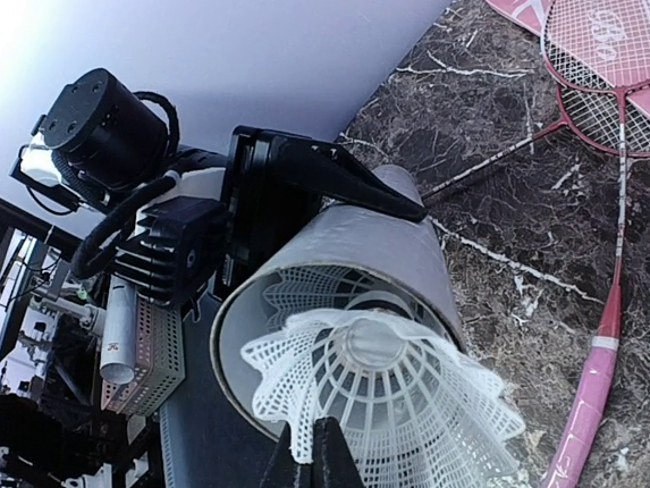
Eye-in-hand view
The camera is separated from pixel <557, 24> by 38.6cm.
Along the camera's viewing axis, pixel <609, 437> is 22.0cm out.
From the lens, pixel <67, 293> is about 111.5cm away.
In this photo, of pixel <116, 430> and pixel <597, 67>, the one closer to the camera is pixel <597, 67>.
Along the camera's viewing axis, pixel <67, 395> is 290.3cm out.
